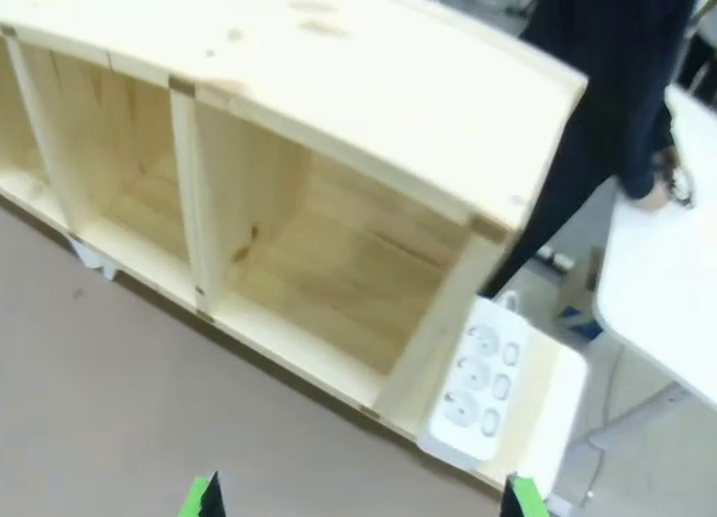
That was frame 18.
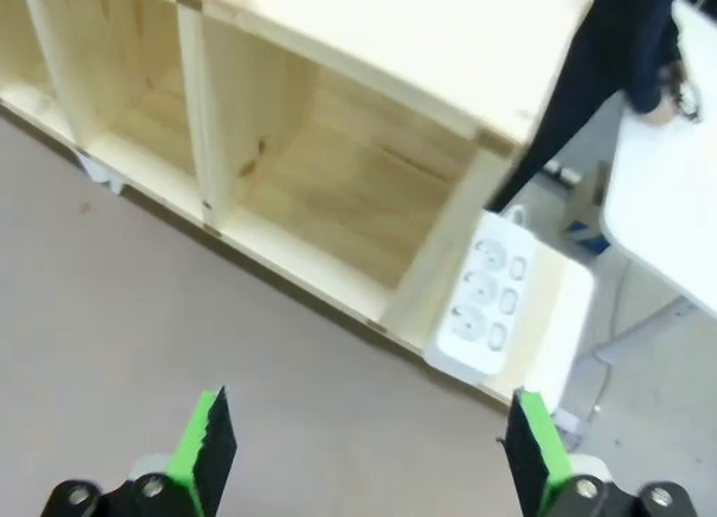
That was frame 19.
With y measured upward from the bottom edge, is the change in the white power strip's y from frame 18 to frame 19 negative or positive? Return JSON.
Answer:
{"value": "positive"}
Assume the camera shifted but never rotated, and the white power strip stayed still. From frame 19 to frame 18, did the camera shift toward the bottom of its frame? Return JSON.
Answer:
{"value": "no"}
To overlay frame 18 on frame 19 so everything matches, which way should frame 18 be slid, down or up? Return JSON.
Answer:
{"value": "up"}
